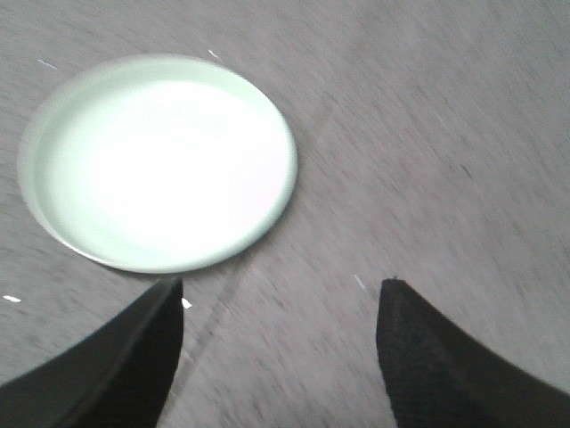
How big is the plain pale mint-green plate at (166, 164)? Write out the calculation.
Actual size ~ 19.8 cm
Edges: (19, 164), (296, 164)
Size in the image = 296 - 19 = 277 px
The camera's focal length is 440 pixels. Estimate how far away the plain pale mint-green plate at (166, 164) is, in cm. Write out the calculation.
Distance = focal length * actual size / size in the image = 440 * 19.8 / 277 = 31.5 cm
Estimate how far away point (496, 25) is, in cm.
45.4
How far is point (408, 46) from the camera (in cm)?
42.4
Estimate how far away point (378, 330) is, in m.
0.119
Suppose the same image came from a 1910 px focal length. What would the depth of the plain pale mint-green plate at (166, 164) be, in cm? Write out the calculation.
Distance = focal length * actual size / size in the image = 1910 * 19.8 / 277 = 136.5 cm
